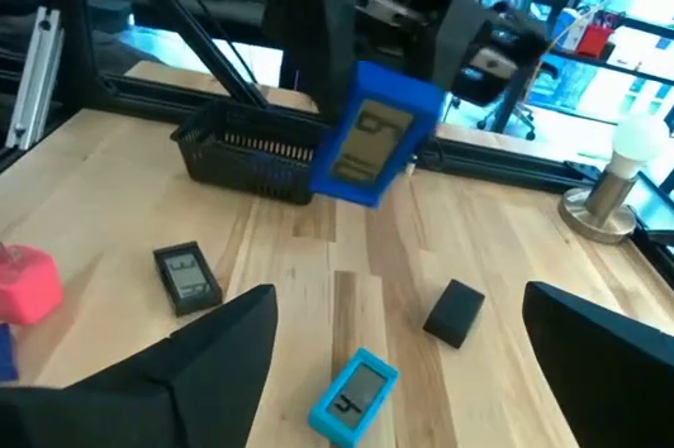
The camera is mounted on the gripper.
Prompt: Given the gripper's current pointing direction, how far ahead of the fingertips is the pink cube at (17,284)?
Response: approx. 12.9 centimetres

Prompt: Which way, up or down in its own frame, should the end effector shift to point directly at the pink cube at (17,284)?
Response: down

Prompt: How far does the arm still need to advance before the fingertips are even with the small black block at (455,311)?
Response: approx. 21.1 centimetres

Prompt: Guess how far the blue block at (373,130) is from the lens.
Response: approx. 15.0 centimetres

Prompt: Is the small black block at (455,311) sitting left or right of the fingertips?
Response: right

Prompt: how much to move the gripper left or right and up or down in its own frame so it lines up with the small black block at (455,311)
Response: right 6.2 centimetres; down 13.8 centimetres

